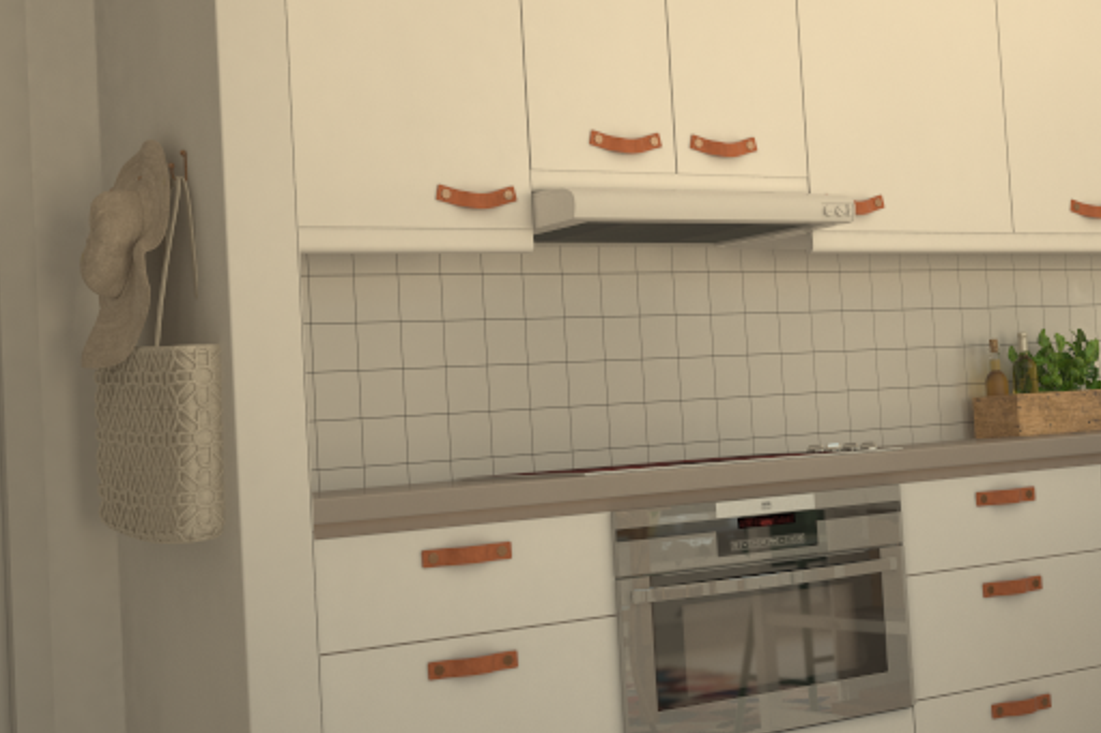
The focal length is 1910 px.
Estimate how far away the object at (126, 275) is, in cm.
325.6
